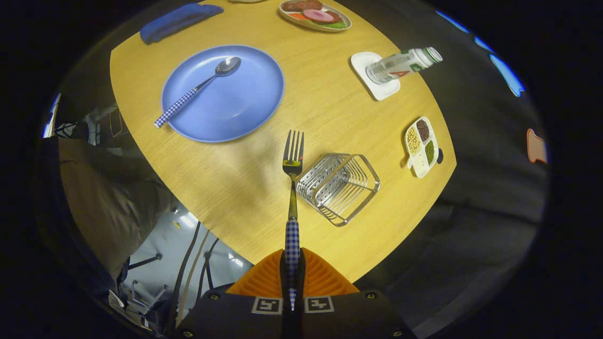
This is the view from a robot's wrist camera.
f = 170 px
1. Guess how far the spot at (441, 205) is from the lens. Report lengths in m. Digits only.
0.617
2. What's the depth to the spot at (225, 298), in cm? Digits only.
5.5
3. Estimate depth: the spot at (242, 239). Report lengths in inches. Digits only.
11.2
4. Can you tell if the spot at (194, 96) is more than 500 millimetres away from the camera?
No
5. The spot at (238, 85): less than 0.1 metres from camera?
No
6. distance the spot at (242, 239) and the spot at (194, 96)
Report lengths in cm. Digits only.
30.3
